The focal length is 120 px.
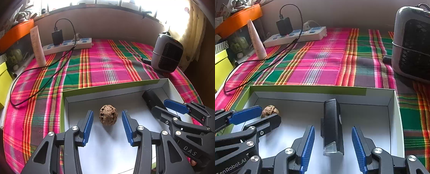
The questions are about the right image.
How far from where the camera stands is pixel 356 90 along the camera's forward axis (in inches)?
5.62

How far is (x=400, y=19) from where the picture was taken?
0.126 metres

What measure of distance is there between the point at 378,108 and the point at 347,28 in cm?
37.1

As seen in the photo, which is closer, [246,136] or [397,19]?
[246,136]

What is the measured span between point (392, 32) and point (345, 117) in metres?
0.391

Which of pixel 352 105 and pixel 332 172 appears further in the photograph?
pixel 352 105

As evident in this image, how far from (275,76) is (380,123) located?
231 mm

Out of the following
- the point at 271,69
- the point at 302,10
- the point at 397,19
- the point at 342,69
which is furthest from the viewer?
the point at 302,10

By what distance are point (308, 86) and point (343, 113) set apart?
61 mm

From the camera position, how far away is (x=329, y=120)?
0.126 m

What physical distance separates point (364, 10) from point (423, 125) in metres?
0.454

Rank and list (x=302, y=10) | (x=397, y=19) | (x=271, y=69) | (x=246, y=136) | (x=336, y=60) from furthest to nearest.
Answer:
(x=302, y=10)
(x=271, y=69)
(x=336, y=60)
(x=397, y=19)
(x=246, y=136)

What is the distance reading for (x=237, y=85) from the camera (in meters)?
0.276

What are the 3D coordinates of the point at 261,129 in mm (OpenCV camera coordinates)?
(-68, 44, 111)

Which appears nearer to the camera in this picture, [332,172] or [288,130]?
[332,172]

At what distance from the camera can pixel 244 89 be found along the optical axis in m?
0.259

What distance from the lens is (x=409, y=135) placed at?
0.113 metres

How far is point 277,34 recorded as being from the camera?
44.6 cm

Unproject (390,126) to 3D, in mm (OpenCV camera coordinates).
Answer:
(86, 49, 125)

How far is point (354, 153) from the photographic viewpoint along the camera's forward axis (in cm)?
11.6

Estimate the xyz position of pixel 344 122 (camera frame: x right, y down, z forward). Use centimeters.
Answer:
(2.8, 4.6, 14.7)

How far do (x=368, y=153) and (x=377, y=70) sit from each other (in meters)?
0.180

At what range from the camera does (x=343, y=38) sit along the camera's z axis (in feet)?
1.113
